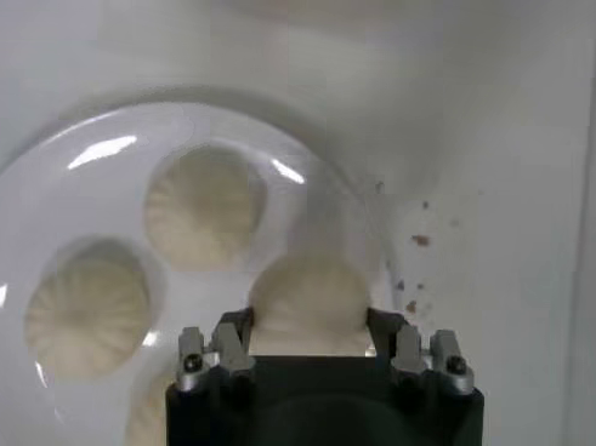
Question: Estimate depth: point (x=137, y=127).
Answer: 10.9 inches.

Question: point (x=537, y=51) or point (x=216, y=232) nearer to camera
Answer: Point (x=216, y=232).

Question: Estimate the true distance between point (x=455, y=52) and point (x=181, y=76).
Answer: 9.0 inches.

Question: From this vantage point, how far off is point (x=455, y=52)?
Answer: 13.4 inches.

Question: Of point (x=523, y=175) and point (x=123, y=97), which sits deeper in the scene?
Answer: Point (x=523, y=175).

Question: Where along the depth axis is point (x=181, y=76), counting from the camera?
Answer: 12.0 inches.

